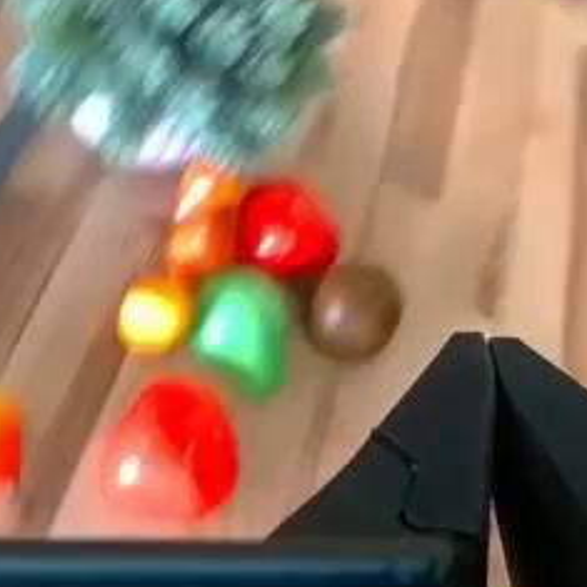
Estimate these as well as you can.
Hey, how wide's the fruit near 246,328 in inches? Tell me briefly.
1.7 inches
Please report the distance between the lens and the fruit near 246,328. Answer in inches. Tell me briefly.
Estimated at 14.5 inches.
